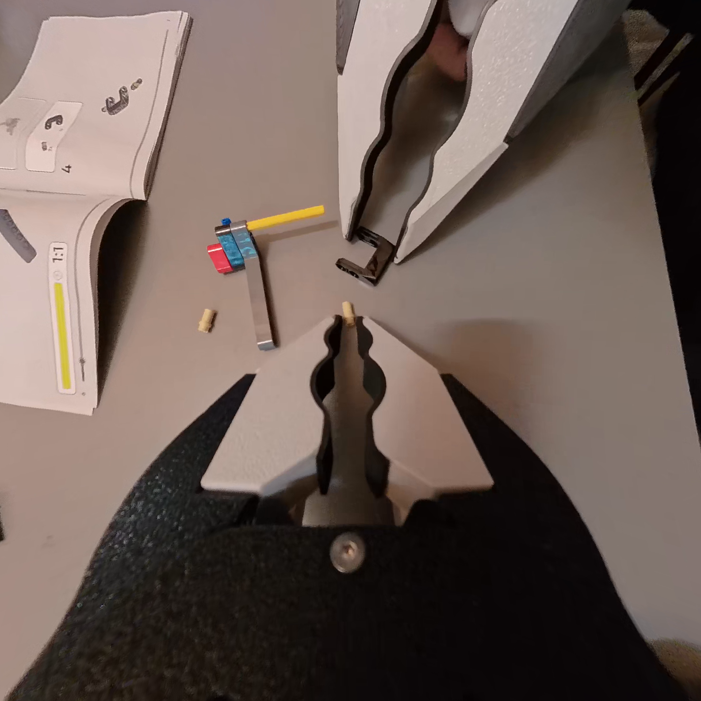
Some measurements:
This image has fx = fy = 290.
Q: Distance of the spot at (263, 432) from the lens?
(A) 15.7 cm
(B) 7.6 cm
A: B
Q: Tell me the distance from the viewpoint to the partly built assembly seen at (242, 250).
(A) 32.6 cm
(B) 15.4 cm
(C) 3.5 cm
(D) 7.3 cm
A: B
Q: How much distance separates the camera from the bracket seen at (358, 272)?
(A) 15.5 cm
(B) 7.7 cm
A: A
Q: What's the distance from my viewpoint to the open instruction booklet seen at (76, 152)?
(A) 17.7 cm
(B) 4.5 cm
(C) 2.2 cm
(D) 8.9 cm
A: A
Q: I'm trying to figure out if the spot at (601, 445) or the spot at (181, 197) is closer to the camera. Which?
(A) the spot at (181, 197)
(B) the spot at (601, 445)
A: B
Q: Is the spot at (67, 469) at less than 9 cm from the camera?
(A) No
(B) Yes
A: A
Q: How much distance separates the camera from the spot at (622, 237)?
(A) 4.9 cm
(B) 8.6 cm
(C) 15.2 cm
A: C
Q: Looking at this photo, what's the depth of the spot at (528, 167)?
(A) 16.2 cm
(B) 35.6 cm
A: A
